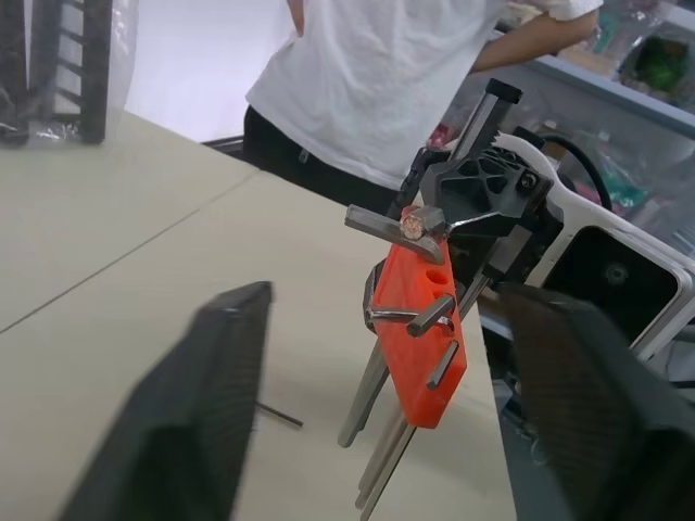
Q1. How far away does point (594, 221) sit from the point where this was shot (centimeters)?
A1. That's 16.3 centimeters.

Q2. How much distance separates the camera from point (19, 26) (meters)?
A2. I'd say 0.464 meters.

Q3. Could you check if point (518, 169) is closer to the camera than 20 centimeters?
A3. yes

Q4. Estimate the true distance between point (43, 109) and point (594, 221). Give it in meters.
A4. Roughly 0.617 meters in a straight line.

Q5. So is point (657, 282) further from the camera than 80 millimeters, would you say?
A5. yes

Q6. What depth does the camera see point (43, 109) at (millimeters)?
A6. It's about 523 millimeters away.

